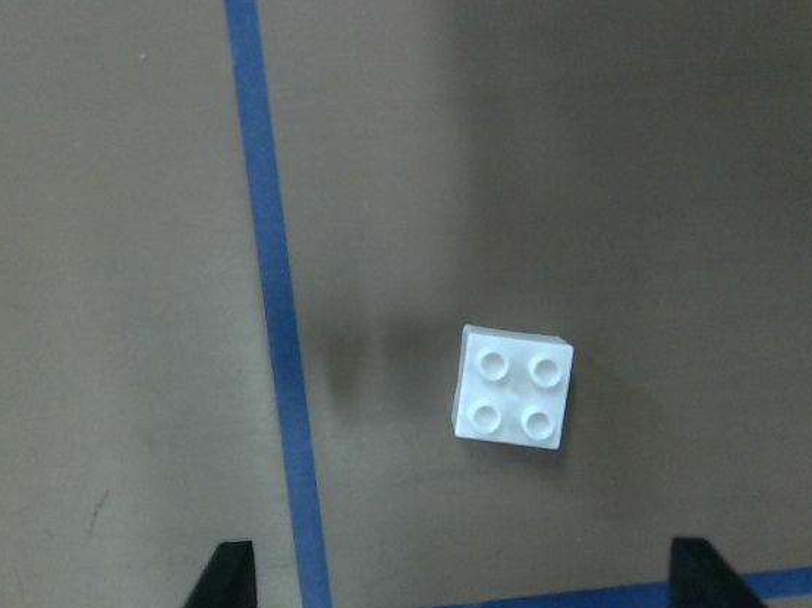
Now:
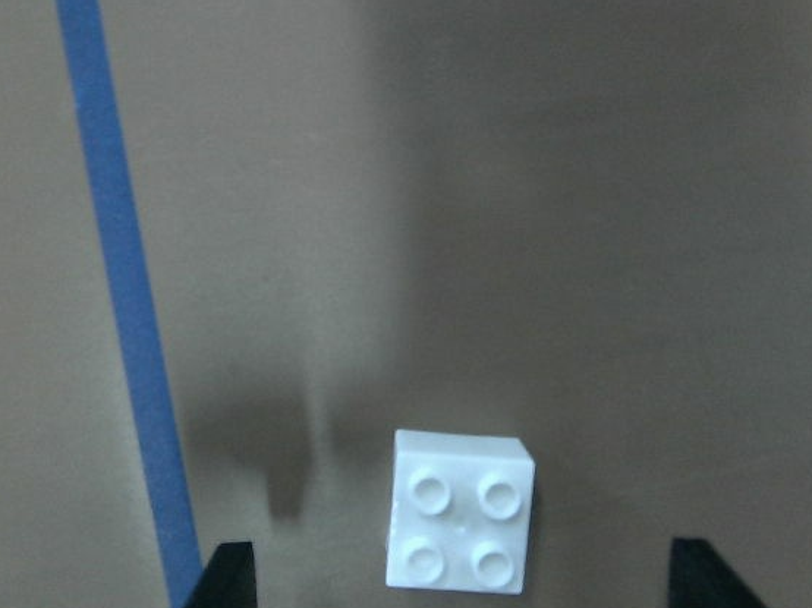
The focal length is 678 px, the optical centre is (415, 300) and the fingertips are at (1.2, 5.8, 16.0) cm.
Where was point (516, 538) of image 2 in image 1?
[557, 403]
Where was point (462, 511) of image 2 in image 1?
[516, 381]
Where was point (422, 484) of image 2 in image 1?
[487, 357]
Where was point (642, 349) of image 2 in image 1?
[663, 271]
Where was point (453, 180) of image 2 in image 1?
[515, 132]
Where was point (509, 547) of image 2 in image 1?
[551, 409]
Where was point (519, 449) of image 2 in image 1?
[561, 340]
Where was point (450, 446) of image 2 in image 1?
[508, 334]
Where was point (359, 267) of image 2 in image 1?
[441, 197]
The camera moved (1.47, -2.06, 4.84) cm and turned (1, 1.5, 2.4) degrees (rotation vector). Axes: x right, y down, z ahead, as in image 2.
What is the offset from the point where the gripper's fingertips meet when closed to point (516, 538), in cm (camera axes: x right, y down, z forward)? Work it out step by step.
In image 1: (557, 403)
Lens distortion: small
Corrected for the turn = (557, 403) rotated by (-1, -1.5, -2.4) degrees = (543, 409)
Disparity in y = 409 - 538 = -129 px
Pixels from centre = 409 - 300 = 109 px
Depth = (focal length * move down - pixels from centre * move ahead) / disparity = (678 * (-2.06) - 109 * 4.84) / (-129) = (-1396.68 - 527.56) / (-129) = -1924.24 / (-129) = 14.9 cm
Right of the camera = (x - centre x) * depth / focal length = (516 - 415) * 14.9 / 678 = 2.2 cm
Down from the camera = (y - centre y) * depth / focal length = (538 - 300) * 14.9 / 678 = 5.2 cm
Offset = (right, down, depth) - fingertips = (2.2, 5.2, 14.9) - (1.2, 5.8, 16.0) = (1.0, -0.6, -1.1) cm
Is that point where the fingertips would close? yes
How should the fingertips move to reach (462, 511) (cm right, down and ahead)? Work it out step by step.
In image 1: (516, 381)
Lens distortion: small
Corrected for the turn = (516, 381) rotated by (-1, -1.5, -2.4) degrees = (502, 389)
Disparity in y = 389 - 511 = -122 px
Pixels from centre = 389 - 300 = 89 px
Depth = (focal length * move down - pixels from centre * move ahead) / disparity = (678 * (-2.06) - 89 * 4.84) / (-122) = (-1396.68 - 430.76) / (-122) = -1827.44 / (-122) = 15.0 cm
Right of the camera = (x - centre x) * depth / focal length = (462 - 415) * 15.0 / 678 = 1.0 cm
Down from the camera = (y - centre y) * depth / focal length = (511 - 300) * 15.0 / 678 = 4.7 cm
Offset = (right, down, depth) - fingertips = (1.0, 4.7, 15.0) - (1.2, 5.8, 16.0) = (-0.2, -1.1, -1.0) cm
Is that point where the fingertips would close? maybe
